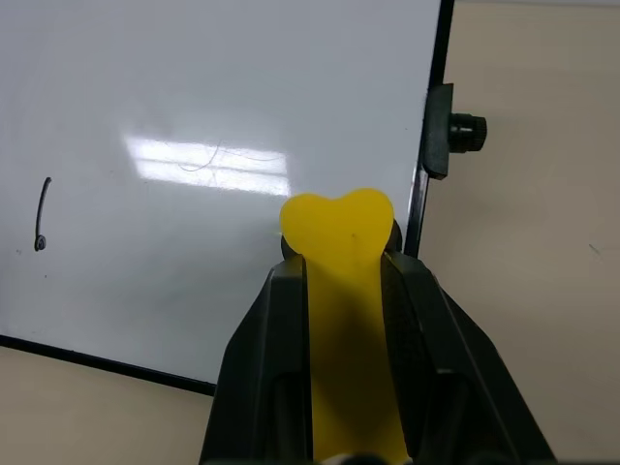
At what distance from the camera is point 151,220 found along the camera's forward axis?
13.0cm

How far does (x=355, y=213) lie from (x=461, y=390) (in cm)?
5.3

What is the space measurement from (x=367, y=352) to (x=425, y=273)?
2.8 centimetres

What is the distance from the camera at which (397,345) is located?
3.18 inches

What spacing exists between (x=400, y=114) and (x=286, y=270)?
0.068 m

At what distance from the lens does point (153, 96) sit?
0.447ft

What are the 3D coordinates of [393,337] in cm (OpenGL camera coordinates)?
(2.0, -2.4, -8.5)

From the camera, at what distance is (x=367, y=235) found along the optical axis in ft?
0.332

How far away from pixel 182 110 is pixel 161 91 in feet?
0.039

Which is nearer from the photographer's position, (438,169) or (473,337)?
(473,337)

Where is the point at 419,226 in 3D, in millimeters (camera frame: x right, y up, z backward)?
(36, 2, -120)

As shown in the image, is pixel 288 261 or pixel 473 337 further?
pixel 288 261

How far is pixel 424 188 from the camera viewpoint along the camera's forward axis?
12.1 cm

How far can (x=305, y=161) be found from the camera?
0.125 meters

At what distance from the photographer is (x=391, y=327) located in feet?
0.285

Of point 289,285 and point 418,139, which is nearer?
point 289,285

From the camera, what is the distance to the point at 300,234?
0.102 meters

